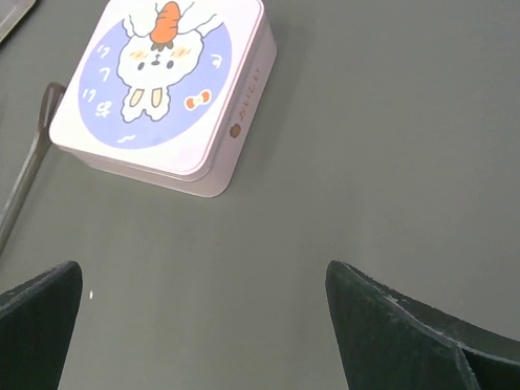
- I'd like the distance from the camera to the tin at [160, 84]. Answer in a sentence.
- Along the camera's viewing axis, the tin at [160, 84] is 36.6 centimeters out.
